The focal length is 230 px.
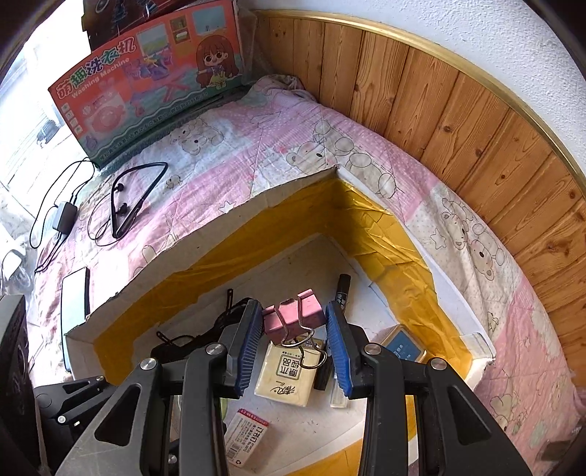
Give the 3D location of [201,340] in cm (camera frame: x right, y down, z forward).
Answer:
(-9.4, 9.5, 20.4)

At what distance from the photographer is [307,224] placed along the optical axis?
0.805ft

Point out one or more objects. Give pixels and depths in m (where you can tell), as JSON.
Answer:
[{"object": "black neckband headset", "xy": [136, 198], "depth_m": 0.324}, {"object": "toy washing-machine carton", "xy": [147, 73]}, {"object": "pink bear-print quilt", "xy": [256, 147], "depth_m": 0.366}, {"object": "phone", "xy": [75, 293]}, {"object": "pink binder clip", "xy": [293, 317], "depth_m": 0.114}]

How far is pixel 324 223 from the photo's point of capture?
26.0cm

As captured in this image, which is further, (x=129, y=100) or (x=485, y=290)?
(x=129, y=100)

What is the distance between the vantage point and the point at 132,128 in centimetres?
39.3

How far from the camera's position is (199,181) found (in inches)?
13.10

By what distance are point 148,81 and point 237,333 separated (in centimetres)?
58.0

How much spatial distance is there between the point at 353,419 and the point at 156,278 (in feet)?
0.80

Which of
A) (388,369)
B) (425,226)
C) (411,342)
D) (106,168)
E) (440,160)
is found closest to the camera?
(388,369)

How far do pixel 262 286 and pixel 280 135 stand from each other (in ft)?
0.92

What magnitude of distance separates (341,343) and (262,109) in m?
0.50

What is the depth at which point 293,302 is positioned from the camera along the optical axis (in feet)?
0.40

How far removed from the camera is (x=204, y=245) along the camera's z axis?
17.2 centimetres

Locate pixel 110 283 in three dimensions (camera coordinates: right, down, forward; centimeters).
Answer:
(-27.2, 5.2, 25.2)

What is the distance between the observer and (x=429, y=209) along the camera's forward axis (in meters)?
0.30

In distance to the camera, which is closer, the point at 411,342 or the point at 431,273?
the point at 431,273

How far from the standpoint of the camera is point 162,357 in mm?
195
